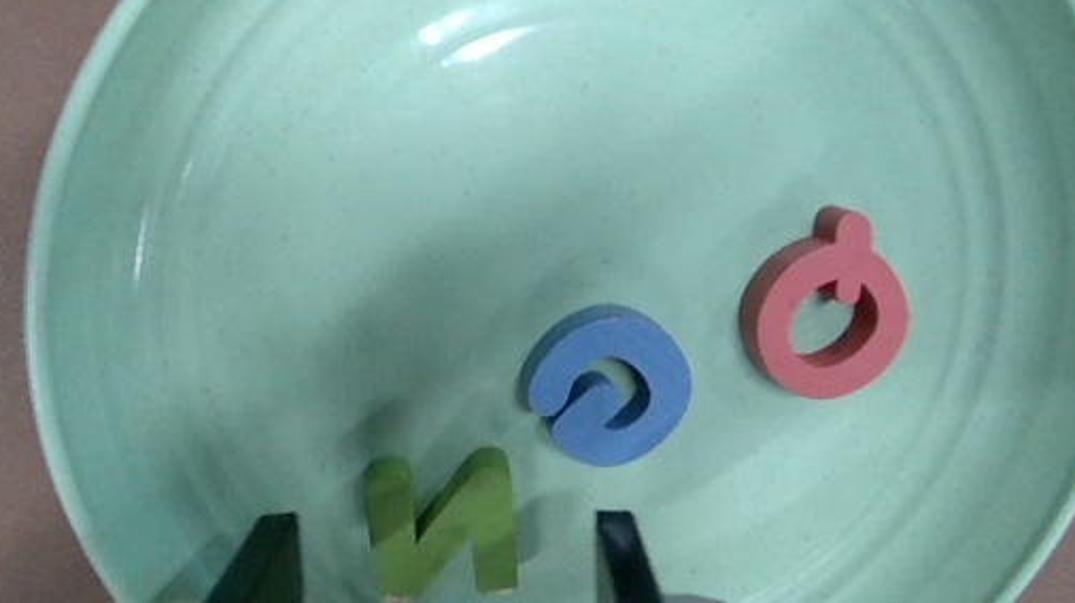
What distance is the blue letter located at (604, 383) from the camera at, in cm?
16.1 cm
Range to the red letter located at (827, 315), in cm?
16.8 cm
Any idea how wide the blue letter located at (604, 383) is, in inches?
1.2 in
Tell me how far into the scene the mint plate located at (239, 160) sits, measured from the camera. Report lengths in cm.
14.9 cm
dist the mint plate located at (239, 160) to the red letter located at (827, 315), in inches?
4.7 in
